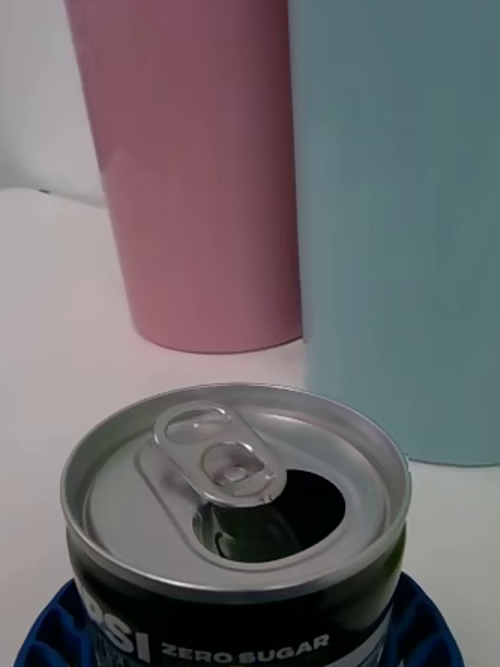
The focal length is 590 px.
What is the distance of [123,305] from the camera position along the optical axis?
1.471 feet

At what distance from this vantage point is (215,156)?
30.8 centimetres

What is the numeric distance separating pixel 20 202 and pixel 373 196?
0.623 meters

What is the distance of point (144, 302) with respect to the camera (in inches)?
14.65

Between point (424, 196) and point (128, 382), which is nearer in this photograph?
point (424, 196)

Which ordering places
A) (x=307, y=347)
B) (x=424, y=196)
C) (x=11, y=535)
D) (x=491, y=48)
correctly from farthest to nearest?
(x=307, y=347)
(x=11, y=535)
(x=424, y=196)
(x=491, y=48)

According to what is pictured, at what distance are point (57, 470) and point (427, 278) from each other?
193 mm

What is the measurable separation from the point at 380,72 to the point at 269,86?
4.00 inches

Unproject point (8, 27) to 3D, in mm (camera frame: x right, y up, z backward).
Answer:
(-270, 340, -673)

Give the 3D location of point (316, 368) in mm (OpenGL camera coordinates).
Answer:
(33, -18, -301)

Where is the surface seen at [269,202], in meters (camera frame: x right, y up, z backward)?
(0.010, 0.070, -0.324)

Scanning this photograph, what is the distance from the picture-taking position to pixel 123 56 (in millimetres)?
295

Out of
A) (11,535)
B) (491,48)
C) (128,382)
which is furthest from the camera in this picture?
(128,382)

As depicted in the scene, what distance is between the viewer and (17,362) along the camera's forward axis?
38.2cm

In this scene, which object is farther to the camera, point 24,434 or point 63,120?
point 63,120

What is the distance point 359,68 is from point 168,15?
0.115 meters

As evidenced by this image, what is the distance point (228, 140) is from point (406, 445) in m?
0.173

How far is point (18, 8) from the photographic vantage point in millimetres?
644

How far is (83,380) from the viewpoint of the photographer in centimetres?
35.7

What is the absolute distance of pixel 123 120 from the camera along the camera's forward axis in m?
0.315

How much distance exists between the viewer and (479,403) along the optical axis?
0.825ft

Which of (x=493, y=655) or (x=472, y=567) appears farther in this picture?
(x=472, y=567)

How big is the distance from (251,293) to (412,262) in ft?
0.441
